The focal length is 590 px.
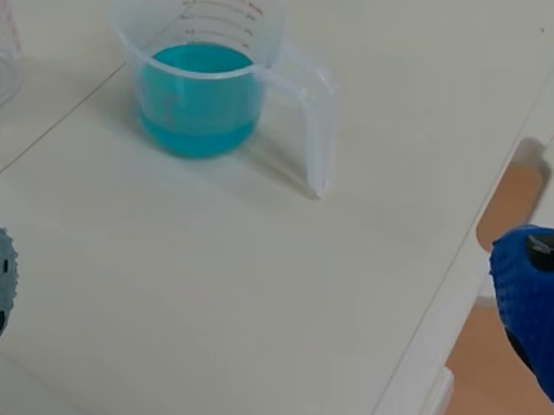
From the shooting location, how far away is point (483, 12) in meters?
0.462

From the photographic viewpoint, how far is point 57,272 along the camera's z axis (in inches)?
12.68

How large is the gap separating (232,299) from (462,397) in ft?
0.976

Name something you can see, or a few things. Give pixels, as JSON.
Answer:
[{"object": "blue beaker", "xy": [200, 63]}]

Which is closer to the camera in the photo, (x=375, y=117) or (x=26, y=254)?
(x=26, y=254)

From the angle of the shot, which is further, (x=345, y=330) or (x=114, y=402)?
(x=345, y=330)

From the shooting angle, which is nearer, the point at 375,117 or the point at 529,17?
the point at 375,117

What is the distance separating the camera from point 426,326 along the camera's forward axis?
1.057 ft

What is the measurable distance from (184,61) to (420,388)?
0.245 m

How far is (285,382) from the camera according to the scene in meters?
0.299

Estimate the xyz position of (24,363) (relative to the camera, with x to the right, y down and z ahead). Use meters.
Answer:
(-0.126, 0.078, 0.294)

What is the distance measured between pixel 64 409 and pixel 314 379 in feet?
0.405

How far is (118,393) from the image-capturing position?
29.0 centimetres

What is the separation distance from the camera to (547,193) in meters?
0.390

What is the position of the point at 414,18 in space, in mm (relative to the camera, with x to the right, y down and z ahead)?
(107, -146, 452)

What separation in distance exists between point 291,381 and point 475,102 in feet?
0.788

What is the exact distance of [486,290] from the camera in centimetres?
34.4

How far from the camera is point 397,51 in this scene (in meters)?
0.432
